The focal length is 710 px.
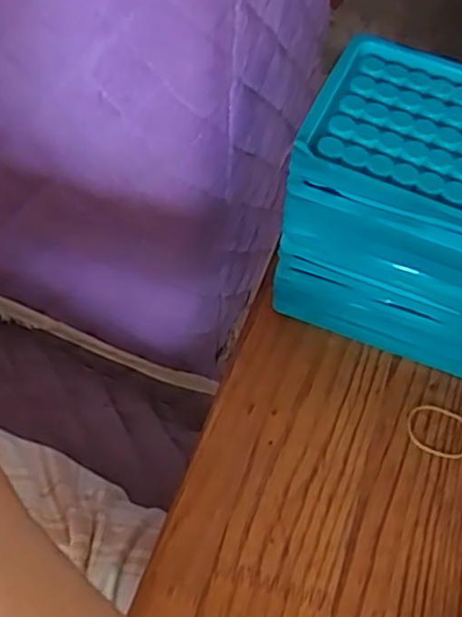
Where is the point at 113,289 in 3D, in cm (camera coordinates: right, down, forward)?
(-7.3, -1.2, 45.2)

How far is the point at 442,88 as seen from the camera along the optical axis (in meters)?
0.33

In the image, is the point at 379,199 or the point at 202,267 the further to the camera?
the point at 202,267

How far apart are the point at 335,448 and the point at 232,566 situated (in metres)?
0.08

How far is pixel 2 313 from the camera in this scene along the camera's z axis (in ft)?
1.65

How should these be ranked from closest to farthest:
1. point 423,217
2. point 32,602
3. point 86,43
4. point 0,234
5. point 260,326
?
point 32,602 < point 423,217 < point 86,43 < point 260,326 < point 0,234

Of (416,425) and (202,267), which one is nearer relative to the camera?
(416,425)

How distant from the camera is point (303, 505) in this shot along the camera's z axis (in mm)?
332

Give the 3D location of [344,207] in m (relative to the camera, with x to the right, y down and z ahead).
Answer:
(0.050, -0.044, 0.312)

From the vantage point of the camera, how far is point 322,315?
376 mm

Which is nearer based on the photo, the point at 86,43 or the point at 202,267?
the point at 86,43

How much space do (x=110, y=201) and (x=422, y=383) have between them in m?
0.20

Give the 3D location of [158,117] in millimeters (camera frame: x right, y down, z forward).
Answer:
(-35, -93, 355)

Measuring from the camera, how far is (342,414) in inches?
14.19

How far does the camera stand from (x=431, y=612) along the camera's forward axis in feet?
1.00

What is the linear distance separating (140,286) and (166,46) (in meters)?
0.16

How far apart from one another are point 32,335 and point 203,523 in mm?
231

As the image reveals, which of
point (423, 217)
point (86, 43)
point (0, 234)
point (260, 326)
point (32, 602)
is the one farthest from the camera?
point (0, 234)

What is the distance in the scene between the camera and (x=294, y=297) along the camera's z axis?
37.3cm

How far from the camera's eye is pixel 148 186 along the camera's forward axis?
38.2cm

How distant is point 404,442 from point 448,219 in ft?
0.40

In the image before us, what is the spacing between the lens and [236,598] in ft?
1.01

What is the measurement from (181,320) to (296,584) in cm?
19.7
